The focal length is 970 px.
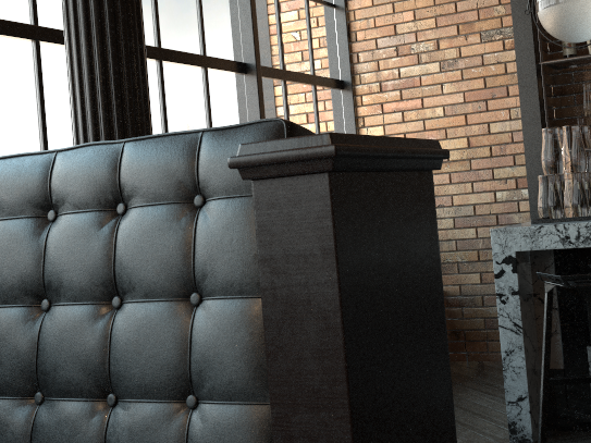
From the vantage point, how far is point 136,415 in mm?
1702

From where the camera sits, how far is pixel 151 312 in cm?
172

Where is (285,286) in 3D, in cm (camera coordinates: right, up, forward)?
(-1, -10, 150)

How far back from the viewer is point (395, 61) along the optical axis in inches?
248

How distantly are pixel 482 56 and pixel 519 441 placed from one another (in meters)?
2.81

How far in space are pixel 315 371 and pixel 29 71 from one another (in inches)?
112

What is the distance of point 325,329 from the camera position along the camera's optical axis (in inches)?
57.9

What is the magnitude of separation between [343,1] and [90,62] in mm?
4273

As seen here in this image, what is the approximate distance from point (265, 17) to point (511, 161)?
1759 mm

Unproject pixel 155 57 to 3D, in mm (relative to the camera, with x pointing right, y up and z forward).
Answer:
(-681, 798, 4677)

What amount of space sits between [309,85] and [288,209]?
4.67 meters

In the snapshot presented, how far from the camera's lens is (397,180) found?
5.51ft

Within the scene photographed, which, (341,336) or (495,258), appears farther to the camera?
(495,258)

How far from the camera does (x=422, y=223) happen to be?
1.76m

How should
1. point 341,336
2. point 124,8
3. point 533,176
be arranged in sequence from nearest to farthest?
point 341,336 → point 124,8 → point 533,176

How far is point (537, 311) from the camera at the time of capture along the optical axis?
418 centimetres

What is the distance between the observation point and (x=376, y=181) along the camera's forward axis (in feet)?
5.25

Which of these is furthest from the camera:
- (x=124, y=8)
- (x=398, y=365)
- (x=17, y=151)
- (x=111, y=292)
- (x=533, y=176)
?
(x=533, y=176)

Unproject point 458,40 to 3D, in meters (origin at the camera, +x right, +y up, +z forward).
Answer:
(1.04, 1.15, 6.09)

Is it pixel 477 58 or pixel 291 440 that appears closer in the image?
pixel 291 440

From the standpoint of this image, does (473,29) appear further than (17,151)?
Yes

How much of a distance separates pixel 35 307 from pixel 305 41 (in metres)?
4.43

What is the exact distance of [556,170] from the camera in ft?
13.8
